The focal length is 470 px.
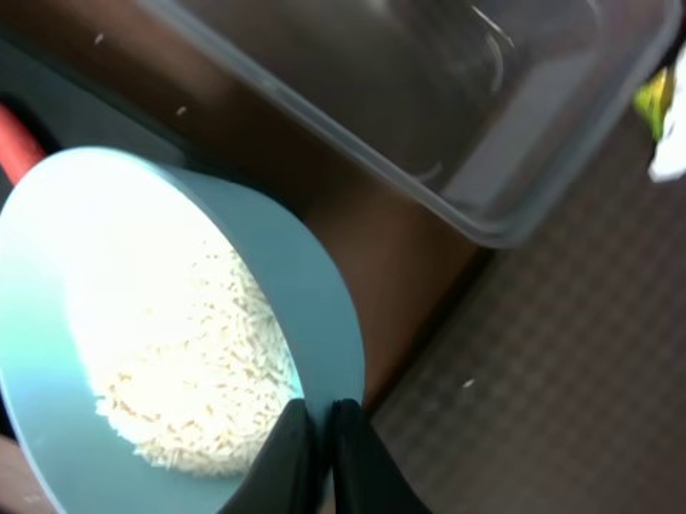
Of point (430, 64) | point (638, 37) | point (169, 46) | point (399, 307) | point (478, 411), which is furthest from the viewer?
point (478, 411)

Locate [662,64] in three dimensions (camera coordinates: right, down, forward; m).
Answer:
(0.192, -0.116, 0.285)

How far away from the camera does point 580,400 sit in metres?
0.33

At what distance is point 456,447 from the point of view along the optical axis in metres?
0.32

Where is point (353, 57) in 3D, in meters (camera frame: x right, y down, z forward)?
(0.006, -0.115, 0.267)

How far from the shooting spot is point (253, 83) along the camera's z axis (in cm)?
26.1

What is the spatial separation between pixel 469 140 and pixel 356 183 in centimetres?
7.4

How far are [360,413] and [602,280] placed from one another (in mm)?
291

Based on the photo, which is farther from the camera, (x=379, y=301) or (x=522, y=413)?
(x=522, y=413)

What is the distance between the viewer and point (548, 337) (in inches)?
12.60

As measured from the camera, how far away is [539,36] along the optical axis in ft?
0.92

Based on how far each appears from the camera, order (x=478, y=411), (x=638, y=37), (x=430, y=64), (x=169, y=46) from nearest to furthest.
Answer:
(x=638, y=37)
(x=169, y=46)
(x=430, y=64)
(x=478, y=411)

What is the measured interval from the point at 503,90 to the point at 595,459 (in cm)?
27.0

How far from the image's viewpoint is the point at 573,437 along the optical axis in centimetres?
33.8

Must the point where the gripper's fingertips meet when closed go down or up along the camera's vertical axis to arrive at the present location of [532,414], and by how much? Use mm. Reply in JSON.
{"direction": "down", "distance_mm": 77}

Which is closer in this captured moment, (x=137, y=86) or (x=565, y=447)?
(x=137, y=86)

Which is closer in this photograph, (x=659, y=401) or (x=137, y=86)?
(x=137, y=86)

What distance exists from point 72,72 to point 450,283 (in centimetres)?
25.3

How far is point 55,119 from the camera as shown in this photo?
0.804 feet

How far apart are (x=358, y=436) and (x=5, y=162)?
24.4cm

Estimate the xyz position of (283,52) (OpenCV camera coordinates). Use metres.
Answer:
(-0.034, -0.116, 0.260)

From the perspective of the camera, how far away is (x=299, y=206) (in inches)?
10.93

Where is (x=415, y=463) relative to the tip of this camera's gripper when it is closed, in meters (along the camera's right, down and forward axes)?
(0.055, 0.109, 0.226)

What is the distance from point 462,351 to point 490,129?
14.4 centimetres

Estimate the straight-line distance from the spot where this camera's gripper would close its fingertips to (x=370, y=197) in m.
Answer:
0.20

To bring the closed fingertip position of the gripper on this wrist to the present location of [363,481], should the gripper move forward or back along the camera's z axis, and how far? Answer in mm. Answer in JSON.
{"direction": "back", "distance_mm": 34}

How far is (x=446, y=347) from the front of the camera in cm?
30.9
